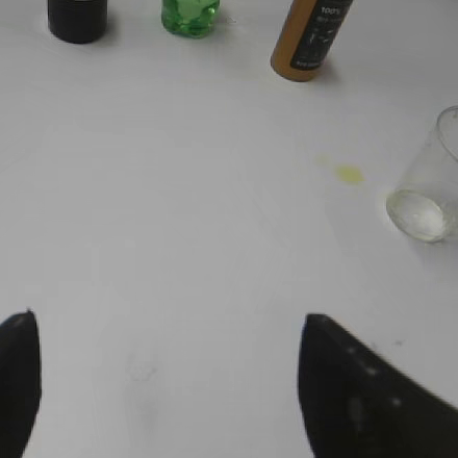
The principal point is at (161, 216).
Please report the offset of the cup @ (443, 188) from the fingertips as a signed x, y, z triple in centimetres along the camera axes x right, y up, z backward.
[19.5, 5.1, -23.9]
